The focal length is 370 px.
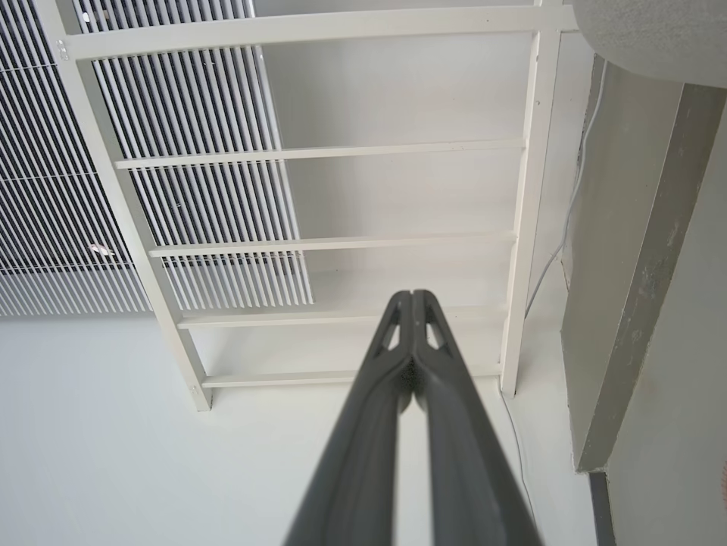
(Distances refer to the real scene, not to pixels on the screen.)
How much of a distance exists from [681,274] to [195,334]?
1.21 metres

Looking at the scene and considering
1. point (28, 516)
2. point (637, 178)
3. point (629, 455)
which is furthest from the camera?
point (28, 516)

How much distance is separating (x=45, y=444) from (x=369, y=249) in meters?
1.11

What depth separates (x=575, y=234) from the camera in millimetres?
877

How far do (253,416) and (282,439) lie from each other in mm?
106

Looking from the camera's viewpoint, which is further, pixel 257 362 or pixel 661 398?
pixel 257 362

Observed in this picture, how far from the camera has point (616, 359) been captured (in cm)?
72.3

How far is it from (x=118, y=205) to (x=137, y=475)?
29.32 inches

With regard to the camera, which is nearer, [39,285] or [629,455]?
[629,455]

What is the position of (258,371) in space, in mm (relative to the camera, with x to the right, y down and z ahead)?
(-294, 281, 1081)

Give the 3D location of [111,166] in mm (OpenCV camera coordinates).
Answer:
(-507, -215, 783)

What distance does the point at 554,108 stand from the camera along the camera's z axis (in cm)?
82.2

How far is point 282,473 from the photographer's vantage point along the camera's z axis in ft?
3.30

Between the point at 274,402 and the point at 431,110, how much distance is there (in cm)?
89.4

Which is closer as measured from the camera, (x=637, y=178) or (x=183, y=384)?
(x=637, y=178)

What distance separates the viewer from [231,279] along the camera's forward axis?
1.00 m

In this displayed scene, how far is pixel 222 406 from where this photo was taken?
1.09 meters

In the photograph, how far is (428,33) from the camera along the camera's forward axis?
613mm

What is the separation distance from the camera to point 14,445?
3.725 feet

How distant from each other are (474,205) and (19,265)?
1.35 m

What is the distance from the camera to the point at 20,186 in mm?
1009

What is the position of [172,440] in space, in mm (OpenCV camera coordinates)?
(-534, 469, 1078)

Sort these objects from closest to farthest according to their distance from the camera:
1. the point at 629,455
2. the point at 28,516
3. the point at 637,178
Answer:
the point at 637,178 → the point at 629,455 → the point at 28,516
